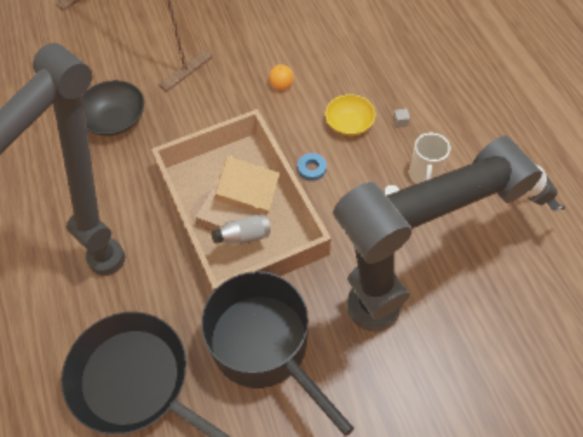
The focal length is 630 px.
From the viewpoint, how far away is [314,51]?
166.5 centimetres

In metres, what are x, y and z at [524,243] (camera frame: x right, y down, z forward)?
(0.503, 0.054, 1.363)

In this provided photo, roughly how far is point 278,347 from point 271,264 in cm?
16.7

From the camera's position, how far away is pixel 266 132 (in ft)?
4.722

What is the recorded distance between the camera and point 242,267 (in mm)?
1349

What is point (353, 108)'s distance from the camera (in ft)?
5.091

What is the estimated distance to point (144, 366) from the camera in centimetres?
124.4

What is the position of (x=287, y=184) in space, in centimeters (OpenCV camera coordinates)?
(-1.0, -7.7, 144.0)

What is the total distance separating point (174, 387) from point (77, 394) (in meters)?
0.185

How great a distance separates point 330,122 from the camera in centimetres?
152.2

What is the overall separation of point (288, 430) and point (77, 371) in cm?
42.8

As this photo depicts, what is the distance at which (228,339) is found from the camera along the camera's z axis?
4.161 feet

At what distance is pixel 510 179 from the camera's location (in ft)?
3.636
